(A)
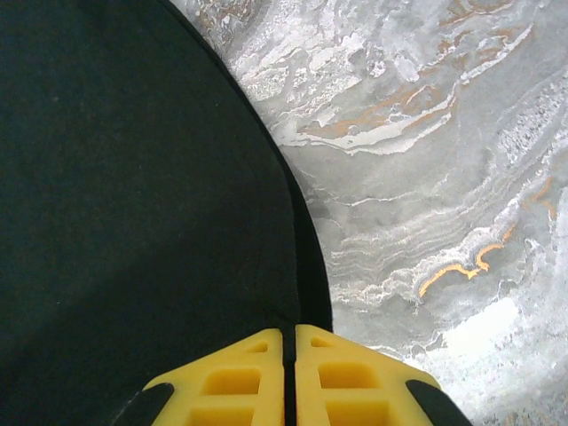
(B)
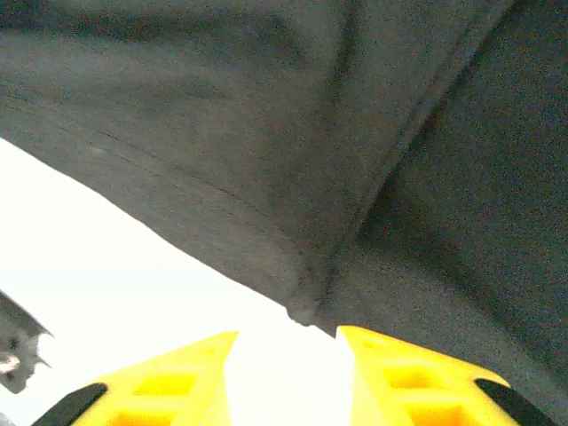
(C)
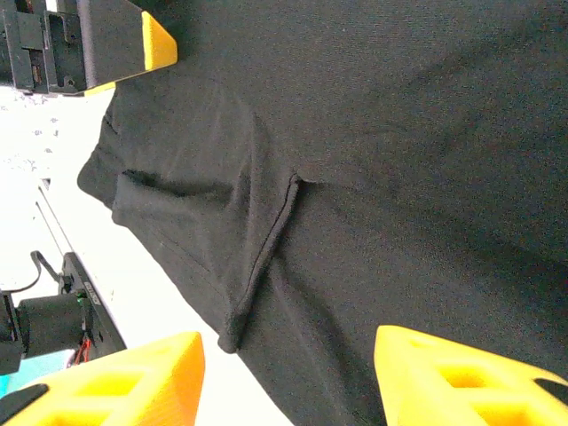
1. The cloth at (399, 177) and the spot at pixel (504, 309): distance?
about 6.5 centimeters
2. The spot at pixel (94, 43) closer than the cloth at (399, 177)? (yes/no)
no
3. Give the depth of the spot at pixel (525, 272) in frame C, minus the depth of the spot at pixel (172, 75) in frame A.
-9.8 centimeters
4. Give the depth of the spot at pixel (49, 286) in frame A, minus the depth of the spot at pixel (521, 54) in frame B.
14.8 centimeters
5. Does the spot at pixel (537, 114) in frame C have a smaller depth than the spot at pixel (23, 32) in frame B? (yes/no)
yes
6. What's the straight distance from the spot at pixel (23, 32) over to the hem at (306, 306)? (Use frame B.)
about 16.4 centimeters
